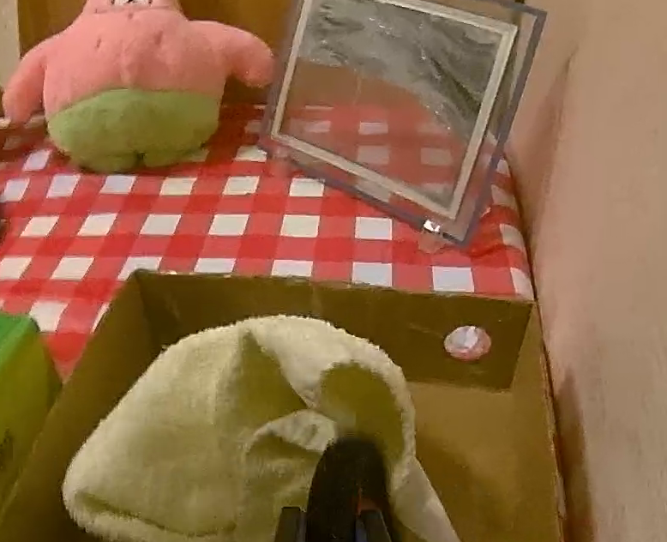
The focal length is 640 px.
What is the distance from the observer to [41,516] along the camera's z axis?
0.781 ft

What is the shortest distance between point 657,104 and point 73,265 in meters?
0.400

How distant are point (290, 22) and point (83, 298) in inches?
11.11

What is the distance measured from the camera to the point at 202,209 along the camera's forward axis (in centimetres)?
50.9

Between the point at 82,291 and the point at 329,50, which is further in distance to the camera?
the point at 329,50

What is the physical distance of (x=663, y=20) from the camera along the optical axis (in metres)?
0.242

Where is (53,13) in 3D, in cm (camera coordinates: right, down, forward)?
(-29.8, -29.0, 61.2)

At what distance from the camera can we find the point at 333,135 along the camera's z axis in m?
0.515

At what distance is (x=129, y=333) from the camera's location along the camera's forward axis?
333 mm

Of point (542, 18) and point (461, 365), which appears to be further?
point (542, 18)

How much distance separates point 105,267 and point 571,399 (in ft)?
1.089

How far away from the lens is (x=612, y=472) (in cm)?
25.8

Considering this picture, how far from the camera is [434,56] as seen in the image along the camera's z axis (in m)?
0.440

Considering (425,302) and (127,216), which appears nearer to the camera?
(425,302)

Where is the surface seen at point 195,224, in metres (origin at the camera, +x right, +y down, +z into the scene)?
(-0.107, -0.038, 0.493)

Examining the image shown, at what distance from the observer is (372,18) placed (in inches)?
18.31

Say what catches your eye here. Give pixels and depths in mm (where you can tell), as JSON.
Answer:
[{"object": "pale towel", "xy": [240, 430], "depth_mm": 244}, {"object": "cardboard box", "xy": [334, 310]}]

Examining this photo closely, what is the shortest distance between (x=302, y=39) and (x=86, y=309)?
0.909 feet
